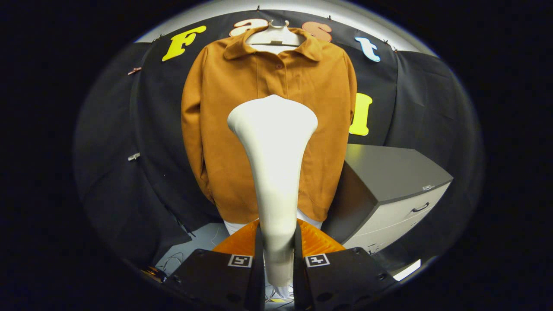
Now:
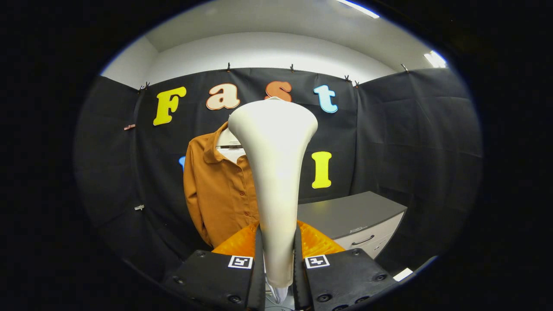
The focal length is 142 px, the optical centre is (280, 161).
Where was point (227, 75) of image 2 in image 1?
[257, 14]
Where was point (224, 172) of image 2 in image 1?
[255, 72]
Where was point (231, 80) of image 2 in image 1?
[261, 17]
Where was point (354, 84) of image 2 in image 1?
[393, 48]
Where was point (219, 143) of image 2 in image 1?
[250, 41]
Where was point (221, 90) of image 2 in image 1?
[248, 23]
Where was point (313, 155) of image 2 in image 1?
[354, 97]
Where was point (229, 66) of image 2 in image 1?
[258, 8]
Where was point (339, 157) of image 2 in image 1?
[379, 105]
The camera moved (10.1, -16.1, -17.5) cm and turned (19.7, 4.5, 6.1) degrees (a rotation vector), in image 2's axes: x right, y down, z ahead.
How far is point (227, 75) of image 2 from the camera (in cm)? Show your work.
In image 1: (257, 14)
Lens distortion: too large to triangulate
Estimated depth ≈ 82.0 cm
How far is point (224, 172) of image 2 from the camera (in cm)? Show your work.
In image 1: (255, 72)
Lens distortion: too large to triangulate
Estimated depth ≈ 46.7 cm
